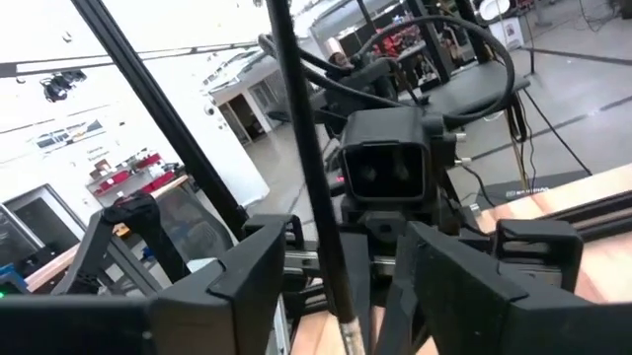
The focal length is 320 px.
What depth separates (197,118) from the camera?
13.561ft

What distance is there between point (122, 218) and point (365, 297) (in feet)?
2.510

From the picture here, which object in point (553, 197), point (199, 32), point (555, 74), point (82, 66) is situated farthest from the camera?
point (199, 32)

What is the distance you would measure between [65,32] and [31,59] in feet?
4.503

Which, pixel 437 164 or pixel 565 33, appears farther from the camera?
pixel 565 33

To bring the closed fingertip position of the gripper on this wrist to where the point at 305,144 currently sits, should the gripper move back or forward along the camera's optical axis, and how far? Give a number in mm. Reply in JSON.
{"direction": "back", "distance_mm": 26}

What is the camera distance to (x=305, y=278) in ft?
0.723

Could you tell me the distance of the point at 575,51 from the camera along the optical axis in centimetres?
355.3

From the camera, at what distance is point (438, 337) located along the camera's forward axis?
83 mm

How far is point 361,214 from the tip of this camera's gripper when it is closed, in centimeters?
8.5

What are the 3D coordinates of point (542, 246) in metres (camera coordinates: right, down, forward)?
(0.111, 0.033, 0.156)

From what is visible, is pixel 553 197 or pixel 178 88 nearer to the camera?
pixel 553 197

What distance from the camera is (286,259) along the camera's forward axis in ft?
0.686

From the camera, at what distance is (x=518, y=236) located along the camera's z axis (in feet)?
0.507

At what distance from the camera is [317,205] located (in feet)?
0.287

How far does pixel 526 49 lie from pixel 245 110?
4.163 meters

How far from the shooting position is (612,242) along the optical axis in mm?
500

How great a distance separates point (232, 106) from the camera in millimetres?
4935

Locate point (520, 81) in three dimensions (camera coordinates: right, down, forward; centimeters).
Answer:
(58.2, -27.7, 90.2)

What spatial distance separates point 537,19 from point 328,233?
241.35 inches

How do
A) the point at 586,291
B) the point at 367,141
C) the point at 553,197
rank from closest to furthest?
the point at 367,141 < the point at 586,291 < the point at 553,197

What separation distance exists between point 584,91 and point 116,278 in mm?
4677

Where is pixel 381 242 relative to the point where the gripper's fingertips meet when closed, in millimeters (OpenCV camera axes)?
(28, 19, 78)

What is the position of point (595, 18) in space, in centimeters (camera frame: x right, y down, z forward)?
(351.0, -201.6, 398.8)

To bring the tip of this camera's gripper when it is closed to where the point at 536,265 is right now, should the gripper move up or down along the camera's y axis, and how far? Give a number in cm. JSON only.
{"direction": "down", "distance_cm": 2.6}

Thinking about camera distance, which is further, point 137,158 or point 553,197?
point 137,158

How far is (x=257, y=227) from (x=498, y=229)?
0.447 feet
